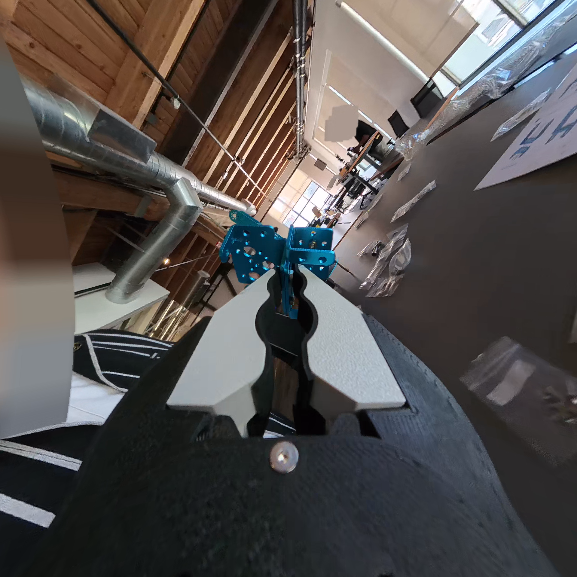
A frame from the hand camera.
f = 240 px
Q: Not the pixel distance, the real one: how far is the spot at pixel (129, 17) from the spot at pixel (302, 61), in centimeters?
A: Around 350.5 centimeters.
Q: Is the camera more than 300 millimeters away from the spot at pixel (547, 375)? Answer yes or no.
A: No.
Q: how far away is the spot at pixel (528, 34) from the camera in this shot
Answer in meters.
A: About 2.830 meters from the camera.
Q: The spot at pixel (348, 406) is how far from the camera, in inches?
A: Looks like 2.5 inches.
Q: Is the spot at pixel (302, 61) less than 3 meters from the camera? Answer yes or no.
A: No.
